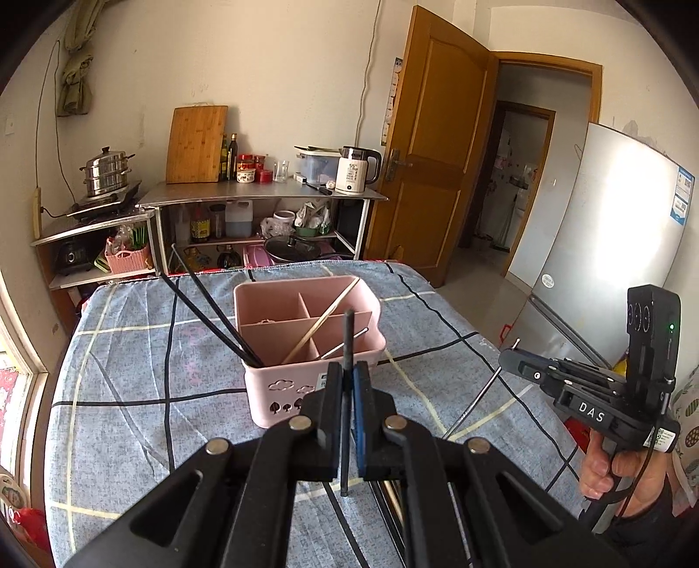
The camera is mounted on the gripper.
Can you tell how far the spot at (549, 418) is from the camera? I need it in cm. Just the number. 32.6
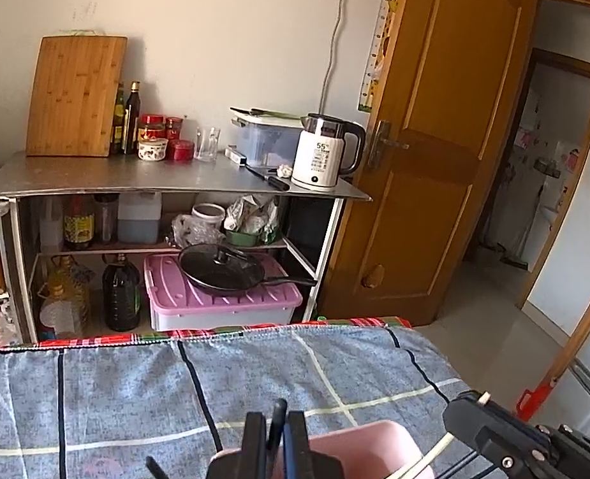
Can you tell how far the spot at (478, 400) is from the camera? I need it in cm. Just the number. 15.6
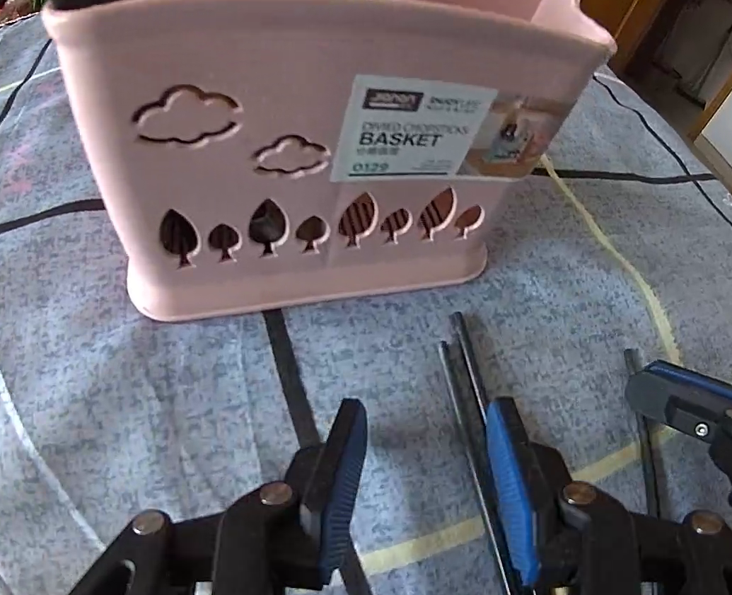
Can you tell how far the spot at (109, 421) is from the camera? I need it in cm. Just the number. 11.8
